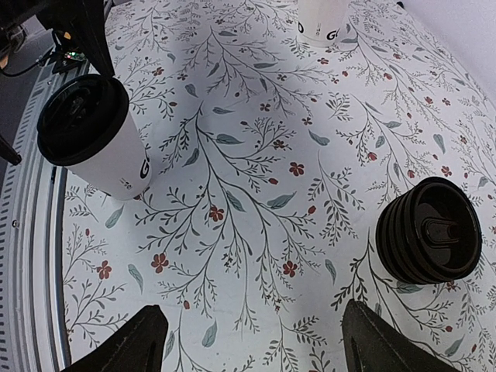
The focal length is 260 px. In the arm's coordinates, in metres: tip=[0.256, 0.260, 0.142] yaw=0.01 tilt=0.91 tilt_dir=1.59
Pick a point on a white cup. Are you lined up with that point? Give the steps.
White cup: at (321, 17)
Spot straight below the gripper: (253, 313)
Offset right in the image: about 0.108 m
Offset up in the image: about 0.363 m
Image right, in the arm's axes = (cos(yaw), sin(yaw)) = (cos(0.01), sin(0.01)) = (1.000, 0.010)
Image up, in the arm's axes = (-sin(yaw), cos(yaw)) = (-0.010, 1.000)
Move = offset right * image right + offset up * image up = 0.108 * (1.000, 0.010) + 0.363 * (-0.010, 1.000) = (0.104, 0.364) m
Target = tip + move = (0.256, 0.260) + (0.104, 0.364) = (0.360, 0.624) m
Length of the move = sqrt(0.104^2 + 0.364^2) = 0.379 m
Lined up (within 0.02 m)? 0.379 >= 0.02, so no
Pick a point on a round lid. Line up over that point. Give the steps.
Round lid: at (83, 115)
Spot straight below the gripper: (253, 313)
Offset right in the image: about -0.122 m
Offset up in the image: about 0.125 m
Image right, in the arm's axes = (cos(yaw), sin(yaw)) = (cos(0.01), sin(0.01)) = (1.000, 0.010)
Image up, in the arm's axes = (-sin(yaw), cos(yaw)) = (-0.010, 1.000)
Move = offset right * image right + offset up * image up = -0.122 * (1.000, 0.010) + 0.125 * (-0.010, 1.000) = (-0.123, 0.124) m
Target = tip + move = (0.256, 0.260) + (-0.123, 0.124) = (0.133, 0.384) m
Length of the move = sqrt((-0.123)^2 + 0.124^2) = 0.175 m
Lined up before the move (within 0.02 m)? 0.175 >= 0.02, so no
